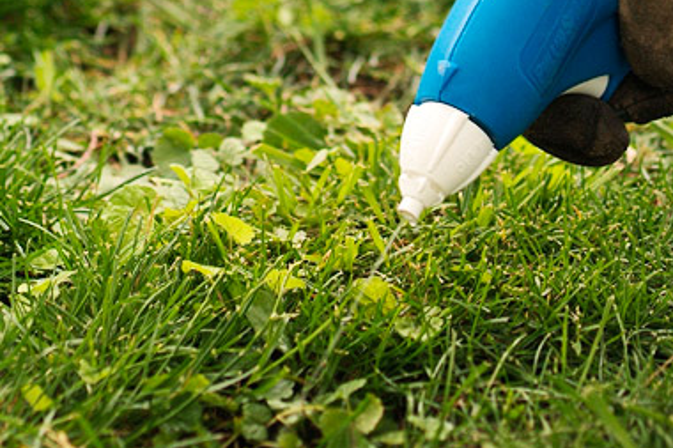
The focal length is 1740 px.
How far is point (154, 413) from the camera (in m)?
0.554
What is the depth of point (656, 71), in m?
0.588
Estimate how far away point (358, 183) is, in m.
0.641
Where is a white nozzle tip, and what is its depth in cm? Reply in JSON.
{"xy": [438, 156], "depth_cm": 55.3}
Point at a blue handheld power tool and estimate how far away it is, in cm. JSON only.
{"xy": [574, 0], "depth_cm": 57.1}
